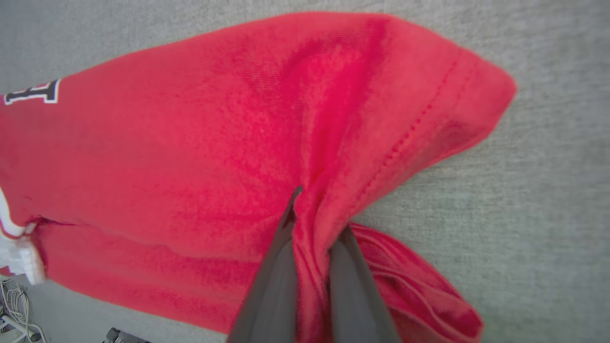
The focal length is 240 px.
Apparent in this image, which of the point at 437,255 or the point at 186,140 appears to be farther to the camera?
the point at 186,140

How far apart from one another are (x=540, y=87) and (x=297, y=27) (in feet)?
0.28

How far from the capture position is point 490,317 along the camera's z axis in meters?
0.08

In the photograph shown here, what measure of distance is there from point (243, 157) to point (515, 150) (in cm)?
10.2

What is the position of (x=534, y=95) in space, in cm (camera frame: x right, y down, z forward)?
(7.5, -2.5, 7.2)

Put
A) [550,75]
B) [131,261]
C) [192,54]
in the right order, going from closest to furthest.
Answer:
1. [550,75]
2. [192,54]
3. [131,261]

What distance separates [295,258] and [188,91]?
0.09 metres

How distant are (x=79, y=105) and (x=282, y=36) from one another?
12.9 cm

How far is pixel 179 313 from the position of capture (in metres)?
0.13

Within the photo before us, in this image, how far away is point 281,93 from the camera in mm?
98

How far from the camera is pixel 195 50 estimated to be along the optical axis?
107mm

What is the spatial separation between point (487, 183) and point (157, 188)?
0.15m

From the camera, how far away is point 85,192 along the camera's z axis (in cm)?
13.9

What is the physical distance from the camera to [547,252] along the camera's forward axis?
7.4 cm

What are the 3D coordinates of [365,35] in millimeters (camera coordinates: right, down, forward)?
(22, -48, 81)

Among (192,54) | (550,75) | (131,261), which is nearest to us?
(550,75)

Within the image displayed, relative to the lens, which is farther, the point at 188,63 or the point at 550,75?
the point at 188,63

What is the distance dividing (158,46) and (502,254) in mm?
176

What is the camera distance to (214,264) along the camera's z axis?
11.5 cm

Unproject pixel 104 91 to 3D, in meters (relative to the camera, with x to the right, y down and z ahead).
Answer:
(-0.110, -0.044, 0.125)

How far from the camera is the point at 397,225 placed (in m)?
0.09

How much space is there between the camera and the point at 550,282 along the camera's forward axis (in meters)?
0.07

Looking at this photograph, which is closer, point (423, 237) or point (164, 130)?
point (423, 237)
